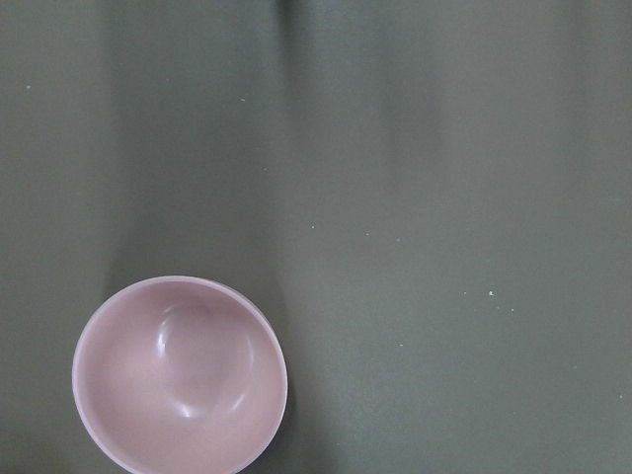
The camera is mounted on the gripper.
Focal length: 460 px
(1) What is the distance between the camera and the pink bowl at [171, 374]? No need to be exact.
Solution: 0.33m
